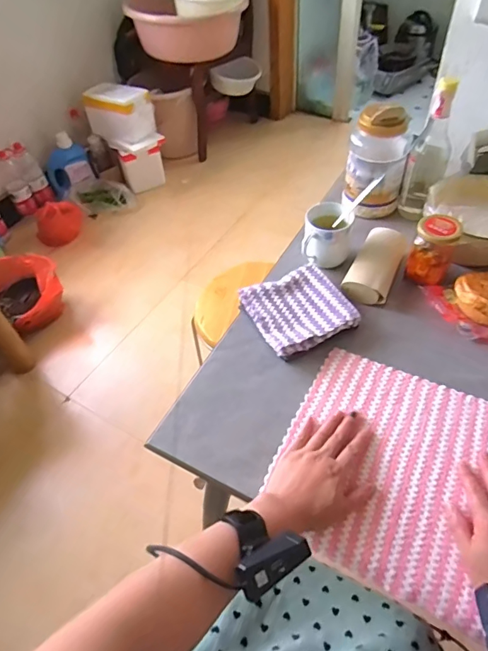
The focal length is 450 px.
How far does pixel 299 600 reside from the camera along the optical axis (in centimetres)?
60.2

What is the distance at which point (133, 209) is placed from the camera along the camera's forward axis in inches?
74.55

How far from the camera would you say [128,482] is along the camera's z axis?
1.158m

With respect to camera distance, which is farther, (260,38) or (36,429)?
(260,38)

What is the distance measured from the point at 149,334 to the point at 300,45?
153.9 centimetres

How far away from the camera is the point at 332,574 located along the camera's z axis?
64.2 cm

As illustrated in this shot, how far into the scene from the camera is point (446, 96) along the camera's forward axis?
2.308ft

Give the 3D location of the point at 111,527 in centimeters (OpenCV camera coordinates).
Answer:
(-32.3, 49.2, 109.4)

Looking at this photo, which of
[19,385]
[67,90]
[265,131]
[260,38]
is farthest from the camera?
[265,131]

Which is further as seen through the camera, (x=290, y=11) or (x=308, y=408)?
(x=290, y=11)

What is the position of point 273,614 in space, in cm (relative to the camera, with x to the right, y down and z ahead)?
(3.9, 37.3, 58.1)

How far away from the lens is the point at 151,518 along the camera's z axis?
111.0cm

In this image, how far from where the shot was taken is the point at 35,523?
111.0cm

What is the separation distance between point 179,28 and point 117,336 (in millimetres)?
1289

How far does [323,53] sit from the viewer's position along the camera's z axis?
205.6cm

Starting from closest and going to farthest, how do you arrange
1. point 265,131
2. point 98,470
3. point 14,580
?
point 14,580
point 98,470
point 265,131

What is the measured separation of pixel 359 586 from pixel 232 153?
6.541ft

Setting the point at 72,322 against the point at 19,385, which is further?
the point at 72,322

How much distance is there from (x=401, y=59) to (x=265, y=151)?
930 mm

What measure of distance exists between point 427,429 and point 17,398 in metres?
1.207

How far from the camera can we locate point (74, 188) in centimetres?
191.1

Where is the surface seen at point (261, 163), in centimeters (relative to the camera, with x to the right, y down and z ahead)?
(8.5, -76.4, 211.6)

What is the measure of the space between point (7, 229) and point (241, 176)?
102.1 cm
